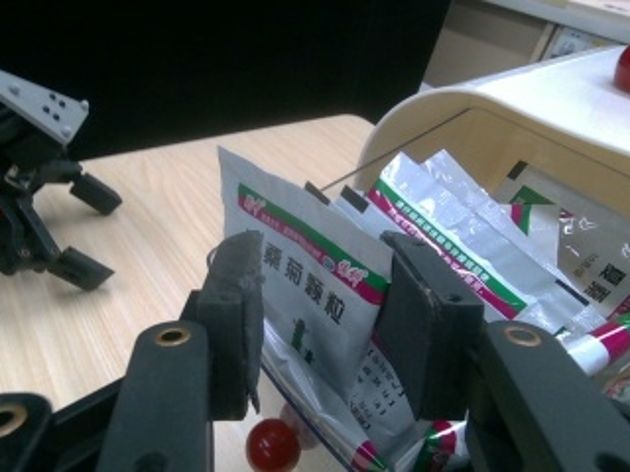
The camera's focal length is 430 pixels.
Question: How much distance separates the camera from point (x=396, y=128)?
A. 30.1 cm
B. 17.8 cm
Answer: B

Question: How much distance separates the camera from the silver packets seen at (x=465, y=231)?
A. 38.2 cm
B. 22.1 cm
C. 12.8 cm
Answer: C

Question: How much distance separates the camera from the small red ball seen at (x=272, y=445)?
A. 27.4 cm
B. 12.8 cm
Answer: B

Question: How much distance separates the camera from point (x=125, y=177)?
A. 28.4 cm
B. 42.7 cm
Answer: B

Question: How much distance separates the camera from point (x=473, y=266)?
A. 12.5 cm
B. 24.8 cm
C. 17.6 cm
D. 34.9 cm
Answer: A

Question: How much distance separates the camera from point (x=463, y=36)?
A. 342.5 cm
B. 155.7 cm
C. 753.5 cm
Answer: B

